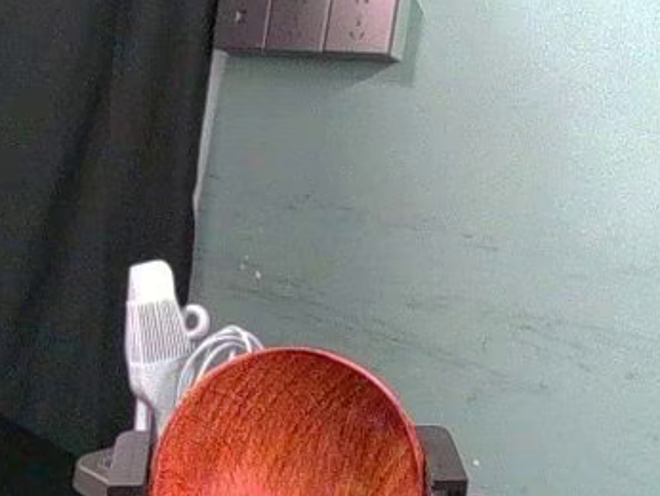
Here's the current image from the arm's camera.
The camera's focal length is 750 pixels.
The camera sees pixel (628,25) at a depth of 30.7 inches.
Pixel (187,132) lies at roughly 38.9 inches from the camera.
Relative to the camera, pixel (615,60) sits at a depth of 30.9 inches.
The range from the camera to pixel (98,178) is 36.9 inches.
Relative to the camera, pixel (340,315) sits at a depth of 36.8 inches.
